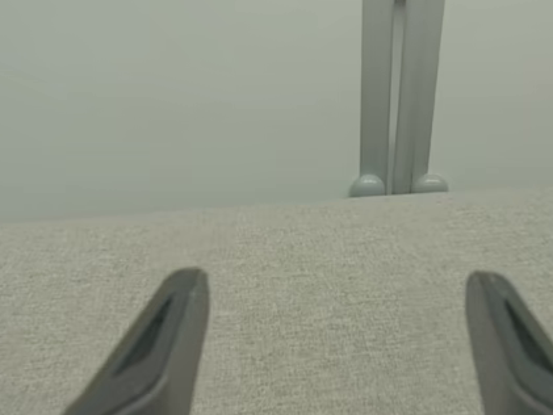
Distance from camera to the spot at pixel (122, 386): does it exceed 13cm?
No.
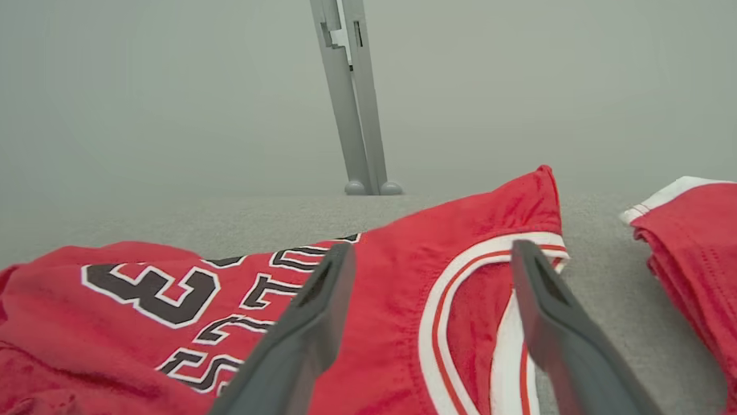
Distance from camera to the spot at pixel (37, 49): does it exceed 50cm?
Yes.
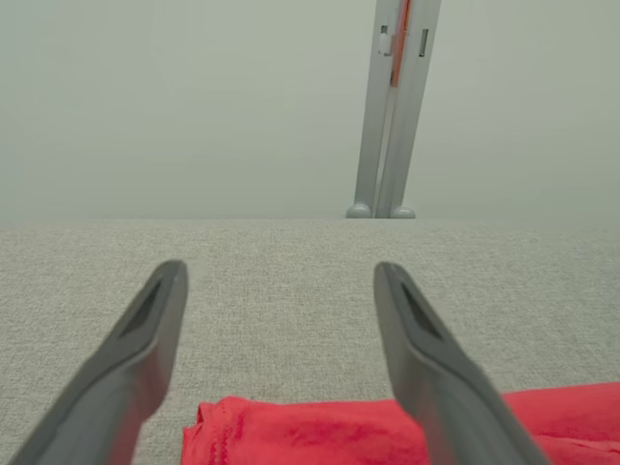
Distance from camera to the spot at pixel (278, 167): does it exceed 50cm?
Yes.
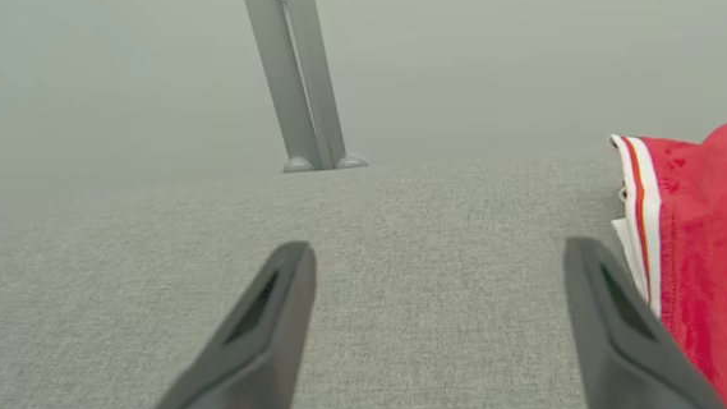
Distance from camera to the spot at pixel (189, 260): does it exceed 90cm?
No.
